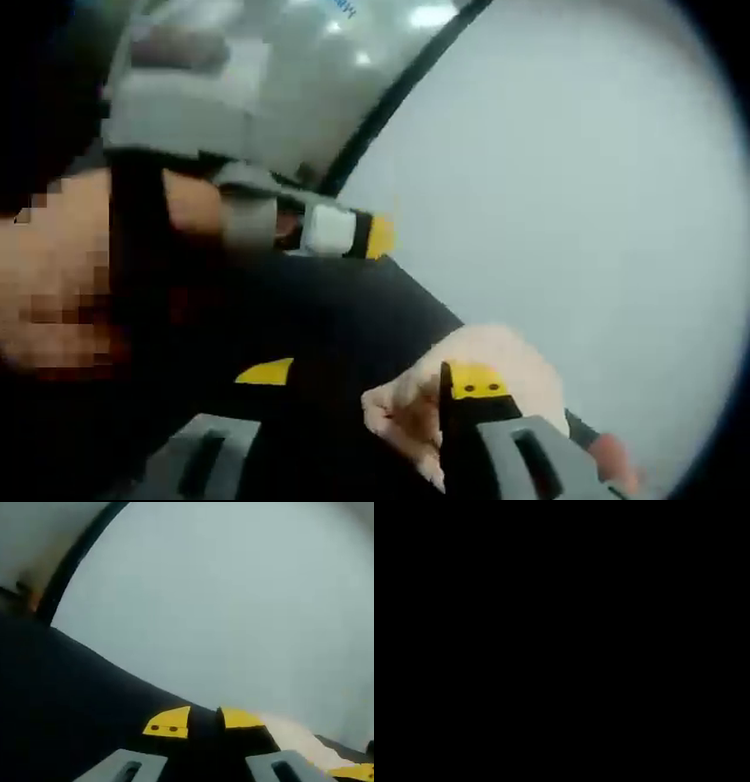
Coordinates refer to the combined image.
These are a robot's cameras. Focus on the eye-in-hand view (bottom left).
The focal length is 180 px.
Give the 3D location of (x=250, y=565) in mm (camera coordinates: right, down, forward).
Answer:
(239, -290, 608)

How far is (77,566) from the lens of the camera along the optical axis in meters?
0.548

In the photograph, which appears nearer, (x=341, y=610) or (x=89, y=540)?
(x=89, y=540)

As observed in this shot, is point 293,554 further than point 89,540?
Yes

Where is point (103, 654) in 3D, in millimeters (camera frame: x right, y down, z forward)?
(-281, 46, 556)

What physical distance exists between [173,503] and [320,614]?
0.812 metres

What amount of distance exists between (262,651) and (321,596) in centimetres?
41.3

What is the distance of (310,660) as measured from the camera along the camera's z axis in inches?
23.60

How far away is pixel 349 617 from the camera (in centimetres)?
62.3

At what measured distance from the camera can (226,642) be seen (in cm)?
58.5

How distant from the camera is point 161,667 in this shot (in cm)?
56.7

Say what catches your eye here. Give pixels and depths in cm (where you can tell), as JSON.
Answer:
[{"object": "table", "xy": [36, 678]}, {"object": "towel", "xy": [301, 738]}, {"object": "plain white wall", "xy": [256, 594], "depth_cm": 60.2}]

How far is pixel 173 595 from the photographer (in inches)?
22.84

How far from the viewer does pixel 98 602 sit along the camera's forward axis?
0.559 metres

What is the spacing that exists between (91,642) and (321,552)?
3.671ft

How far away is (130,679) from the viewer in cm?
48.7

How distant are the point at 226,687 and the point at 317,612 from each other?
51.5cm
